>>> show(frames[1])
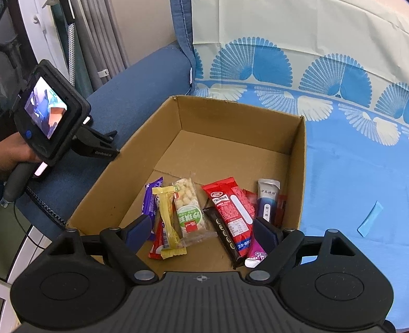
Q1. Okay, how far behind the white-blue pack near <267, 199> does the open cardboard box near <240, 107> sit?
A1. 6.4 centimeters

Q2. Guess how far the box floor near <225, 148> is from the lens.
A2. 42.4 centimeters

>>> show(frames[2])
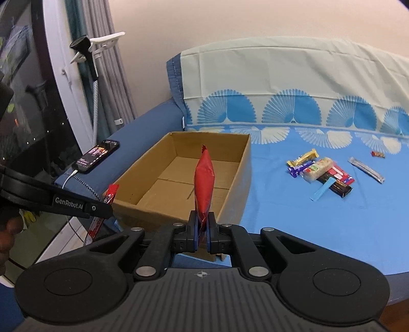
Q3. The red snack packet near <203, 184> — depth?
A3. 13.8 centimeters

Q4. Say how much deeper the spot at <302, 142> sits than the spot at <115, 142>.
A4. 13.4 centimeters

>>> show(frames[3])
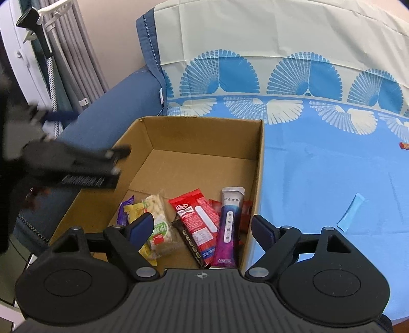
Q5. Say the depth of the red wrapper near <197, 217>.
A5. 30.1 centimeters

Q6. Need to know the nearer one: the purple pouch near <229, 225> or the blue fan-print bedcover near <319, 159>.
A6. The purple pouch

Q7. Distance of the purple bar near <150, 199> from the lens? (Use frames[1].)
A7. 31.3 centimeters

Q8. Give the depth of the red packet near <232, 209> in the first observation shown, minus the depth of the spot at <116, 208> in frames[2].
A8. -9.9 centimeters

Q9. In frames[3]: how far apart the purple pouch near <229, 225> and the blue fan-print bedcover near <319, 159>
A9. 29.9 centimeters

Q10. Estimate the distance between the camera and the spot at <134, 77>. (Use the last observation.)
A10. 59.2 centimeters

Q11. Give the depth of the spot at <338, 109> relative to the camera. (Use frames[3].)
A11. 50.6 centimeters

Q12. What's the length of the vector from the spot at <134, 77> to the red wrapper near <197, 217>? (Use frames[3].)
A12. 55.2 centimeters

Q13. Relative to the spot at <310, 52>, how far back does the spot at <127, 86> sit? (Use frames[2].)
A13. 52.5 centimeters

